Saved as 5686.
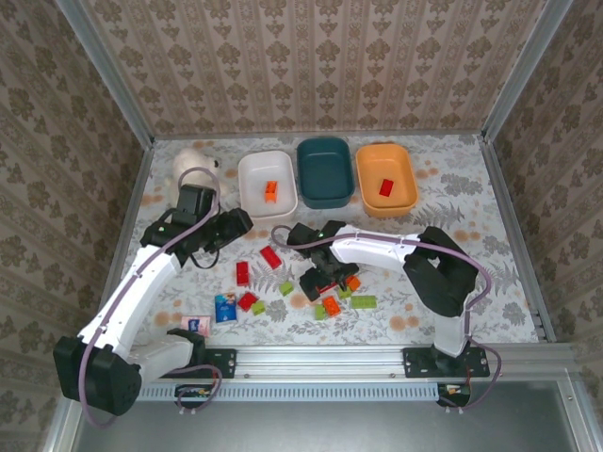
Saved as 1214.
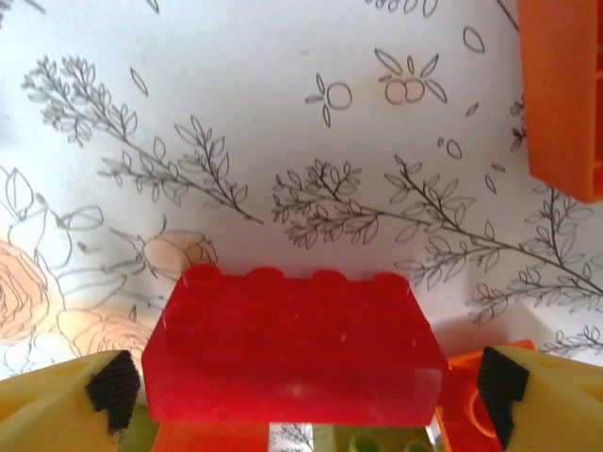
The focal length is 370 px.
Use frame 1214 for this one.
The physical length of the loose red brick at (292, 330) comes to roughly 6.2 cm.
